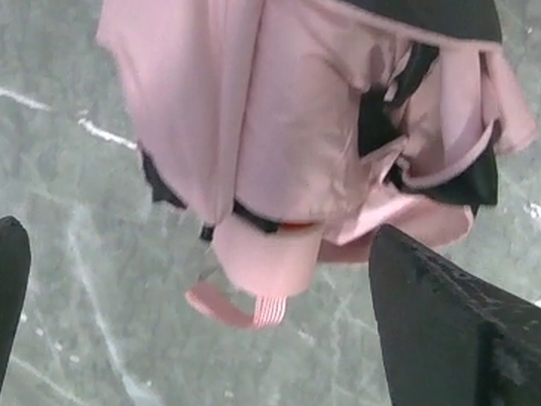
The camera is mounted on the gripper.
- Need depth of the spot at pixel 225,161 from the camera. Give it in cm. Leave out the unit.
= 15.8
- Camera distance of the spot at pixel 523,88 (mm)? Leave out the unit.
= 205
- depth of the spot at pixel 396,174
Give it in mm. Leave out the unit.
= 168
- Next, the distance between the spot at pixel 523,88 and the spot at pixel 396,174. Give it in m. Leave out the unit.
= 0.067
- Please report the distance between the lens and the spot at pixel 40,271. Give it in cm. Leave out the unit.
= 27.0
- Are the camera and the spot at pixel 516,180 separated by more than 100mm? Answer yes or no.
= yes
